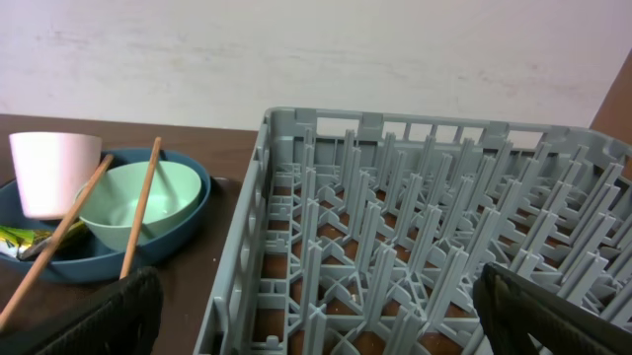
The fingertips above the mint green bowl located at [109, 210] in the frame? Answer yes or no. no
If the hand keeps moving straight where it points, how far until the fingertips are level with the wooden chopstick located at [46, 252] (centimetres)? 12.3 centimetres
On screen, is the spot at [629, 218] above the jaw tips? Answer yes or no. yes
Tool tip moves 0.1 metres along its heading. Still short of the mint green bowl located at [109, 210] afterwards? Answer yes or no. yes
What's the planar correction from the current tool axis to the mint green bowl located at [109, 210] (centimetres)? left: 22.5 centimetres / down: 10.8 centimetres
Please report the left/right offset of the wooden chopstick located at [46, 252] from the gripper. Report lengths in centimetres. left: 20.4 centimetres
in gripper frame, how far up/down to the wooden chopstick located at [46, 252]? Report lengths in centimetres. down: 8.3 centimetres
